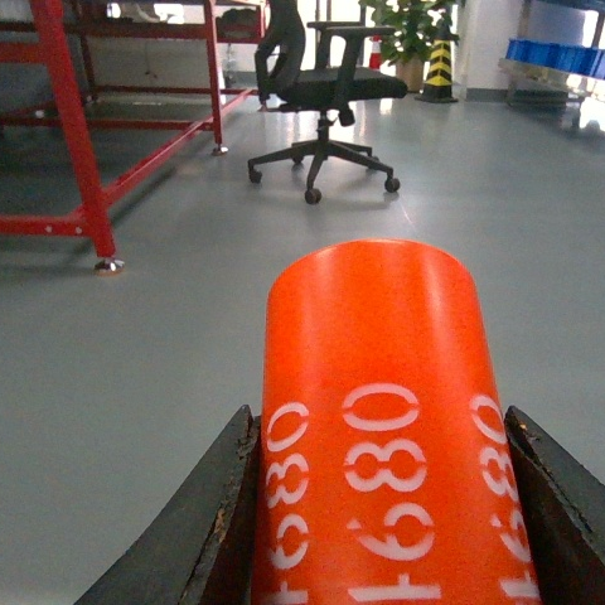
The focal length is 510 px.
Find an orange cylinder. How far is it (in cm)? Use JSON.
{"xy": [390, 501], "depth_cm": 7.0}
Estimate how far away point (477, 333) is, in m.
0.088
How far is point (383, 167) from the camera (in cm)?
209.9
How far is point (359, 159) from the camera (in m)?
2.133
